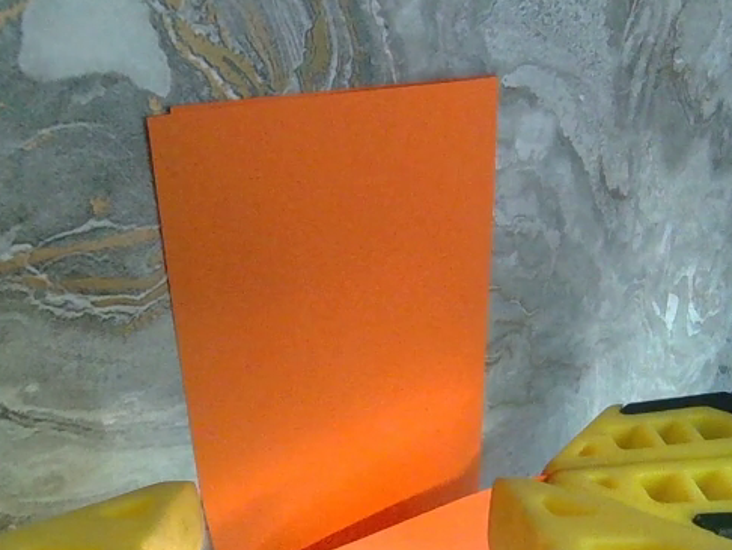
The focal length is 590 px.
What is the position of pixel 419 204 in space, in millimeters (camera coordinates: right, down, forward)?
(13, -17, 144)

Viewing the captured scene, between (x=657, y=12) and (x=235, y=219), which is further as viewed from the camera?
(x=657, y=12)

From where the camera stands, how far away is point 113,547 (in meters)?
0.068

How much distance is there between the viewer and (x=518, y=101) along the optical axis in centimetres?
16.8

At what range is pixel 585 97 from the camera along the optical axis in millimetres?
199

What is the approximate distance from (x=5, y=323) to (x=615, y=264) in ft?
0.802

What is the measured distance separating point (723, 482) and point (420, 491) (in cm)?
8.1

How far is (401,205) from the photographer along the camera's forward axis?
0.138m

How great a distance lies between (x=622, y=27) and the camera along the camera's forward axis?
0.208 meters

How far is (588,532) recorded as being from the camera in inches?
2.84

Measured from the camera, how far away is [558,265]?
0.217 m

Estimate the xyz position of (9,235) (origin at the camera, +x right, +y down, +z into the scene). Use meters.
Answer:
(-0.048, -0.005, 0.076)

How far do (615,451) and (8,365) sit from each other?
0.506ft

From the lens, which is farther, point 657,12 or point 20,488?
point 657,12

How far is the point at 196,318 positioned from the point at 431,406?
0.297ft

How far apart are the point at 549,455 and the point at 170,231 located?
8.72 inches

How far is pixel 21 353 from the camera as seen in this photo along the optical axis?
0.081m

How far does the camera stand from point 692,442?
17.0 centimetres

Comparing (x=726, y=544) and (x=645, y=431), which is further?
(x=645, y=431)

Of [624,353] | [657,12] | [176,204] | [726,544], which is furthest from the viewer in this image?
[624,353]

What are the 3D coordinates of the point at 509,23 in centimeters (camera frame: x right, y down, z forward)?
(3.7, -6.5, 15.5)

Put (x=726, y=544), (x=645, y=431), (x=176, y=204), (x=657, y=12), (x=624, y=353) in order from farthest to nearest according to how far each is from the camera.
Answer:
(x=624, y=353)
(x=657, y=12)
(x=645, y=431)
(x=176, y=204)
(x=726, y=544)

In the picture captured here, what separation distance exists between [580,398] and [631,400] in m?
0.091
